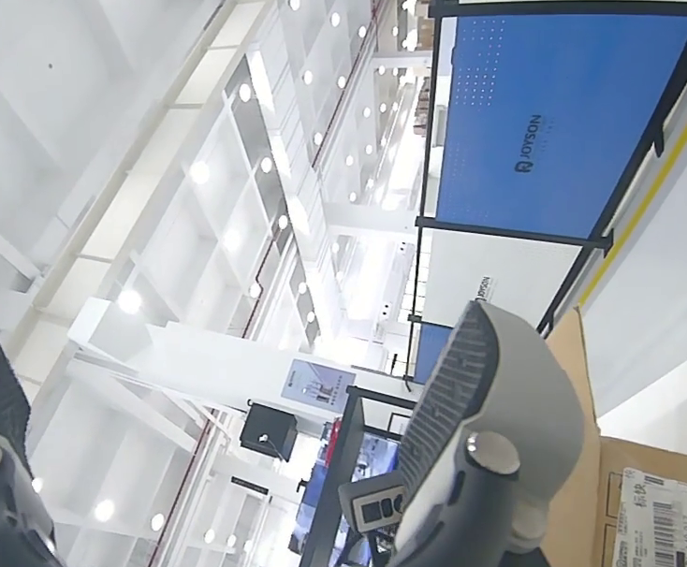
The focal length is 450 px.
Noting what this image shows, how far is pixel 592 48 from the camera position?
2.224 metres

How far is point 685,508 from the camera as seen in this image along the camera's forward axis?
0.362 m

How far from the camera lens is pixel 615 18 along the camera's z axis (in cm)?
209.8

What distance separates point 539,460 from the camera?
0.083 m

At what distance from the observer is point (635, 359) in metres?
2.415

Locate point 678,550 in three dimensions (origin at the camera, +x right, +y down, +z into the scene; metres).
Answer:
(0.232, 0.186, 0.349)

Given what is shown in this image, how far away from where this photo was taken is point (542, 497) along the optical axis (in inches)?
3.28

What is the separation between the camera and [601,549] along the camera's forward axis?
1.163 feet

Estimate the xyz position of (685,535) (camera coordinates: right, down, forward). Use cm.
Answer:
(23.9, 17.7, 35.3)

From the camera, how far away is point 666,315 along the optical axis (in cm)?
219.3

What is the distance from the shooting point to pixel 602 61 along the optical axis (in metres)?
2.268

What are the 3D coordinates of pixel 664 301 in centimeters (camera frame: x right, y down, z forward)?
(139.2, 8.7, 225.3)

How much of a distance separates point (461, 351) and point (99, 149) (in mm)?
4704
